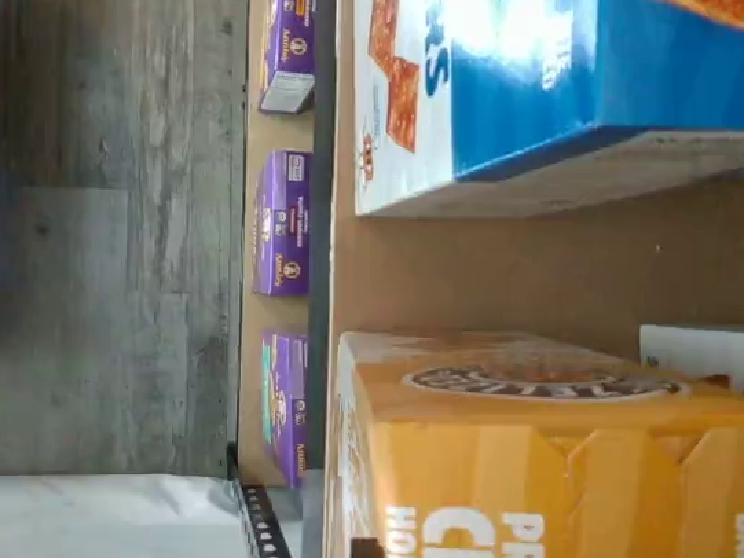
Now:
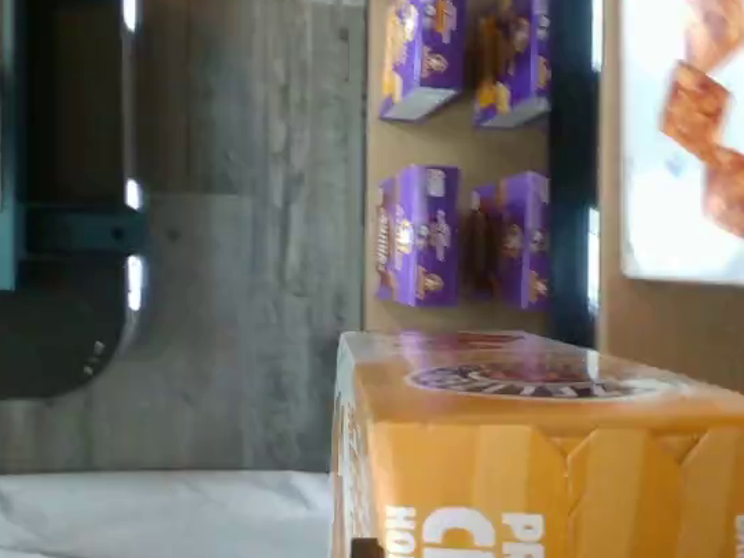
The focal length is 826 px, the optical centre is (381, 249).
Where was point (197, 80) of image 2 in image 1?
[71, 70]
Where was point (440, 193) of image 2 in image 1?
[300, 177]
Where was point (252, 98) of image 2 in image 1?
[129, 90]
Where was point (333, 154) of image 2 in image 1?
[215, 149]
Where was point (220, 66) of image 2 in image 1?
[96, 57]
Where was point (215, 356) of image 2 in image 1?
[86, 356]
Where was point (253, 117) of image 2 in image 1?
[131, 109]
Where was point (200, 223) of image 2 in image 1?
[71, 217]
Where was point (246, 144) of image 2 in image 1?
[123, 137]
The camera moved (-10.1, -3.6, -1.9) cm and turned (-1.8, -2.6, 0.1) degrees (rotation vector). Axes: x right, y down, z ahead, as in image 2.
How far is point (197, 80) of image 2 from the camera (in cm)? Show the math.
Match in image 1: (71, 70)
Lens distortion: small
With the camera's turn undone = (71, 70) rotated by (1.8, 2.6, -0.1) degrees = (111, 46)
Parallax in x = 111 - 197 = -86 px
Pixels from centre = 111 - 381 = -270 px
Depth = (focal length * move right - pixels from centre * move ahead) / parallax = (826 * (-10.1) - (-270) * (-1.9)) / (-86) = (-8342.6 - 513) / (-86) = -8855.6 / (-86) = 103.0 cm
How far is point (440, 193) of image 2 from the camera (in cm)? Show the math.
Match in image 1: (300, 177)
Lens distortion: small
With the camera's turn undone = (300, 177) rotated by (1.8, 2.6, -0.1) degrees = (337, 151)
Parallax in x = 337 - 440 = -103 px
Pixels from centre = 337 - 381 = -44 px
Depth = (focal length * move right - pixels from centre * move ahead) / parallax = (826 * (-10.1) - (-44) * (-1.9)) / (-103) = (-8342.6 - 83.6) / (-103) = -8426.2 / (-103) = 81.8 cm
